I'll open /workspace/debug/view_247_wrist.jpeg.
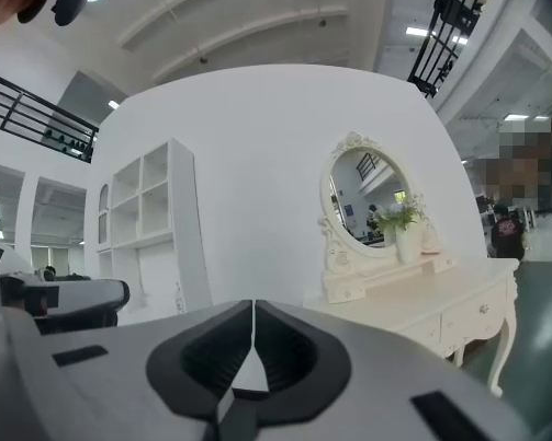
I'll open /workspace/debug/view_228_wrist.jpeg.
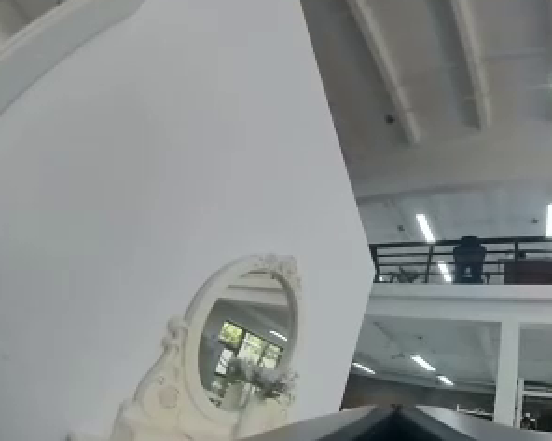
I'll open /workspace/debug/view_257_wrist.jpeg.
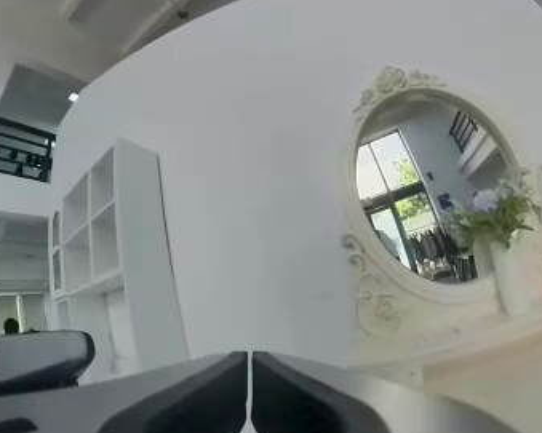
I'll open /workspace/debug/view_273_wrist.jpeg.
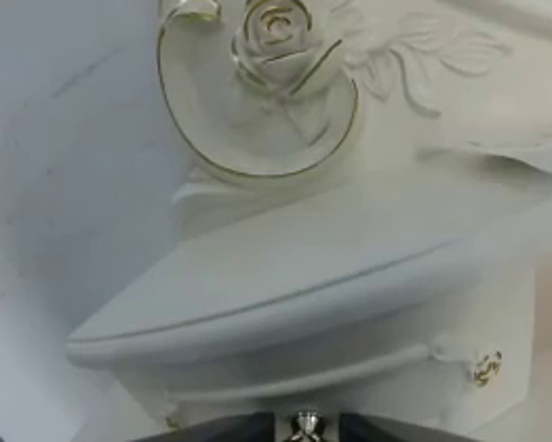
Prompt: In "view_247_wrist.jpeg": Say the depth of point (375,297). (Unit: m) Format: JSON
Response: {"estimate_m": 0.705}

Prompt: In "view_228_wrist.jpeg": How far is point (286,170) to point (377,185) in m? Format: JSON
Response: {"estimate_m": 4.610}

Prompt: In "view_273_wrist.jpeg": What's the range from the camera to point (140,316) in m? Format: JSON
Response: {"estimate_m": 0.109}

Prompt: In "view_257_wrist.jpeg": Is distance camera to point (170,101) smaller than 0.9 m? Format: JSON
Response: {"estimate": false}

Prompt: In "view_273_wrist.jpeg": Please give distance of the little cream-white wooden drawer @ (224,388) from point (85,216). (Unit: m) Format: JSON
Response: {"estimate_m": 0.244}

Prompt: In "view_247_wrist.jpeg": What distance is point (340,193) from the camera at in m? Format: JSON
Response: {"estimate_m": 0.919}

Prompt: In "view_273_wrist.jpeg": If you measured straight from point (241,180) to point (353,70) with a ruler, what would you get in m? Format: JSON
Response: {"estimate_m": 0.096}

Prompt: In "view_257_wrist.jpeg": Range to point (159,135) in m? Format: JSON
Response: {"estimate_m": 1.231}

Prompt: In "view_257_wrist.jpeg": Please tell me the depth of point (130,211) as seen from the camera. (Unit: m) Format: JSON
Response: {"estimate_m": 0.934}

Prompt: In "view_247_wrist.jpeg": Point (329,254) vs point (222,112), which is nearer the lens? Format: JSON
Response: {"estimate": "point (329,254)"}

